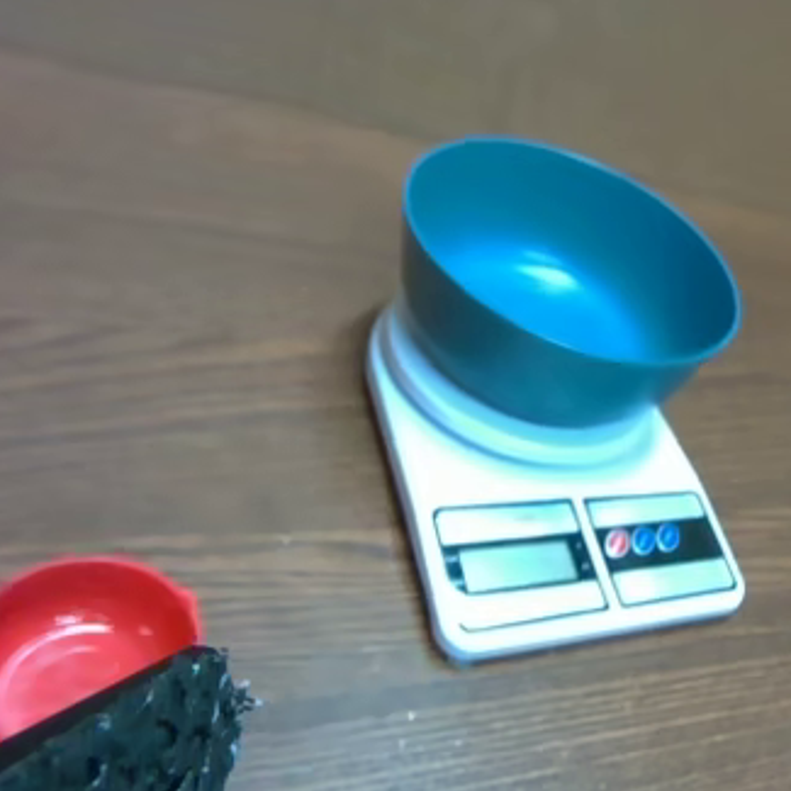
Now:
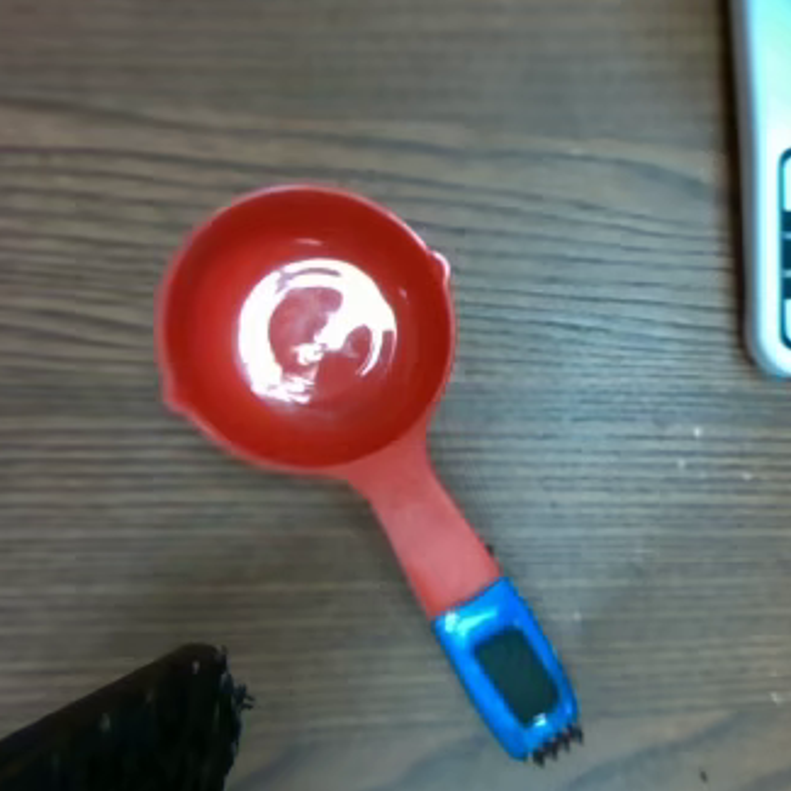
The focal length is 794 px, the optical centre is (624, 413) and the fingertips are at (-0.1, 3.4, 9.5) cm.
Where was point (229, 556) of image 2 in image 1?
out of view
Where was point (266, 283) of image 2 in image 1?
[32, 644]
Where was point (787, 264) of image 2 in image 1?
[452, 577]
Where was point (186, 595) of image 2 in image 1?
out of view
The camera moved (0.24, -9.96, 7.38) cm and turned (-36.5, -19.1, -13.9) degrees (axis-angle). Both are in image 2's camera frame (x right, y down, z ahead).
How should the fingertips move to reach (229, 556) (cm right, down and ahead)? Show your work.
Same point in image 1: out of view, so can't triangulate
Depth ~ 19.9 cm
Right of the camera = (x - centre x) * depth / focal length = (229 - 624) * 19.9 / 794 = -9.9 cm
Down from the camera = (y - centre y) * depth / focal length = (556 - 413) * 19.9 / 794 = 3.6 cm
From the fingertips = (right, down, depth) - fingertips = (-9.9, 3.6, 19.9) - (-0.1, 3.4, 9.5) = (-9.8, 0.2, 10.4) cm
If I closed now, would that point be between the fingertips? no
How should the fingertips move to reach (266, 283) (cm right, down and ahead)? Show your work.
Same point in image 1: (32, 644)
Lens distortion: small
Corrected for the turn = (32, 644) rotated by (36.5, 19.1, 13.9) degrees = (377, 16)
Disparity in y = 16 - 283 = -267 px
Pixels from centre = 16 - 413 = -397 px
Depth = (focal length * move down - pixels from centre * move ahead) / disparity = (794 * (-9.96) - (-397) * 7.38) / (-267) = (-7908.24 - (-2929.86)) / (-267) = -4978.38 / (-267) = 18.6 cm
Right of the camera = (x - centre x) * depth / focal length = (266 - 624) * 18.6 / 794 = -8.4 cm
Down from the camera = (y - centre y) * depth / focal length = (283 - 413) * 18.6 / 794 = -3.0 cm
From the fingertips = (right, down, depth) - fingertips = (-8.4, -3.0, 18.6) - (-0.1, 3.4, 9.5) = (-8.3, -6.4, 9.1) cm
If I closed now, would that point be between the fingertips? no
